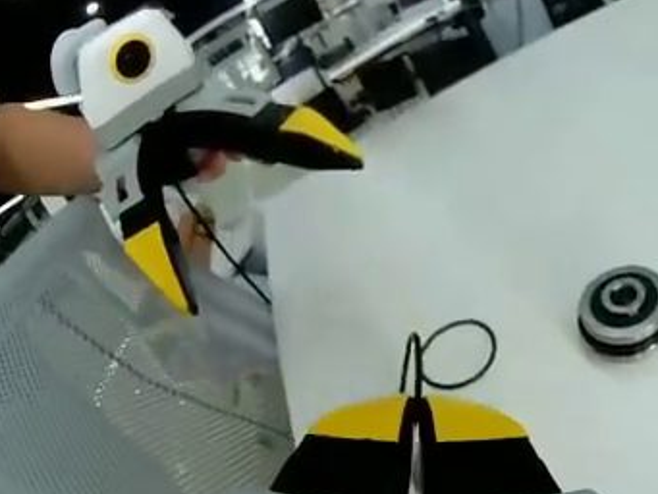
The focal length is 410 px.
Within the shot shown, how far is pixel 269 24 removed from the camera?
296.4 centimetres

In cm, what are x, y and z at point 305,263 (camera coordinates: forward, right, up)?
(36.8, -2.1, -1.5)

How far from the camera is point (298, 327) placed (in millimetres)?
298

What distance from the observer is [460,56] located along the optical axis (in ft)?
6.675

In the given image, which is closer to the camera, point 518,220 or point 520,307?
point 520,307

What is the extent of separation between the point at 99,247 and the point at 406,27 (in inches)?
21.84

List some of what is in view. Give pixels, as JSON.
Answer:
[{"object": "thin black rubber ring", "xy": [454, 356]}]

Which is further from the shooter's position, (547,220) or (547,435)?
(547,220)

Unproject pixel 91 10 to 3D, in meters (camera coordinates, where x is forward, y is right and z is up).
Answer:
(2.872, -2.348, 2.007)

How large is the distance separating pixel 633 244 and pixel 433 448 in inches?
6.91

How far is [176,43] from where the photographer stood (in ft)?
0.692

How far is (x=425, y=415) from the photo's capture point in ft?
0.308

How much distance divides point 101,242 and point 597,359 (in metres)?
0.321

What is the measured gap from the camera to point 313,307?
0.306m

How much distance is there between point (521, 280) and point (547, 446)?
0.334 feet

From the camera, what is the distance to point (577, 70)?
383 millimetres

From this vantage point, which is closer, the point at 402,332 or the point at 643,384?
the point at 643,384

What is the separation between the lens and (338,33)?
382.2 cm
